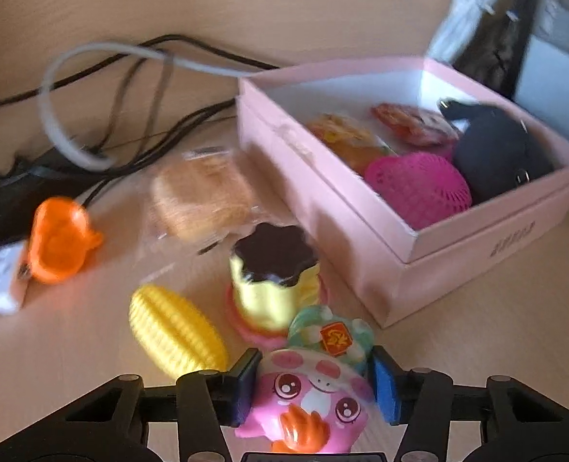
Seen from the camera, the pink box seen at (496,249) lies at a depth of 0.19 m.
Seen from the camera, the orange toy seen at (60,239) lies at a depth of 0.21 m.
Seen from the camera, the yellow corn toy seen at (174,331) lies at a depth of 0.16 m.
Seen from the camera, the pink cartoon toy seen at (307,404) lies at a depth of 0.11 m.
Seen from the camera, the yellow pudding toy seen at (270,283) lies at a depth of 0.16 m.
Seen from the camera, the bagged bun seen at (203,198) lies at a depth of 0.21 m.
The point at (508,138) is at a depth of 0.20 m.
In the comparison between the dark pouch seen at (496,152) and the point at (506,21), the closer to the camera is the dark pouch seen at (496,152).
